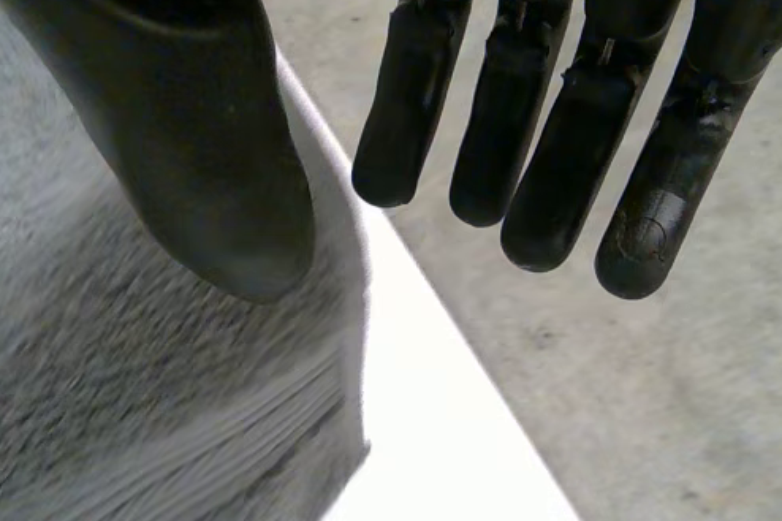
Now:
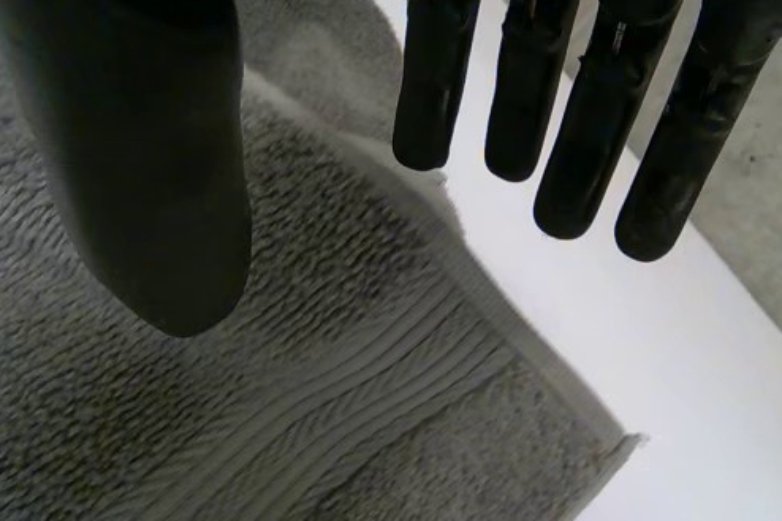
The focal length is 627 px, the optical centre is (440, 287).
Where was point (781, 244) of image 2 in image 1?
[566, 413]
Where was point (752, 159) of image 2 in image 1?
[546, 335]
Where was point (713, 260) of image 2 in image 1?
[508, 422]
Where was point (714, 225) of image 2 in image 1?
[512, 390]
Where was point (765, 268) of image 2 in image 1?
[552, 433]
